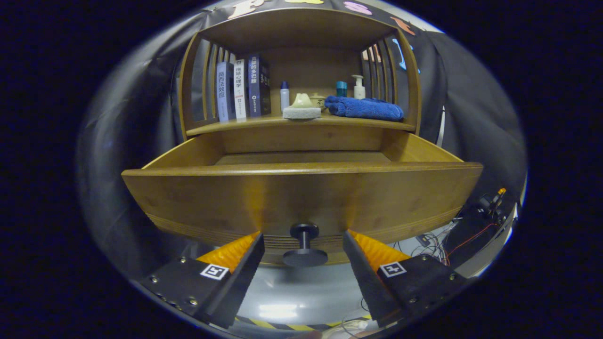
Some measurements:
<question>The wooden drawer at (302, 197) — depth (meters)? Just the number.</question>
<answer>0.119</answer>
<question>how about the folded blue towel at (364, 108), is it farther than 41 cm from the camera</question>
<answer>No.</answer>
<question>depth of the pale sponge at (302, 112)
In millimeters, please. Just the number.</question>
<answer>256</answer>
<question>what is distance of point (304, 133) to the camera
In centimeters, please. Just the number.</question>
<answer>40.9</answer>
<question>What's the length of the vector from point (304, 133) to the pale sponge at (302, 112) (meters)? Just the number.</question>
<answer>0.153</answer>
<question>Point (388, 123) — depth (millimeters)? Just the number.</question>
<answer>282</answer>
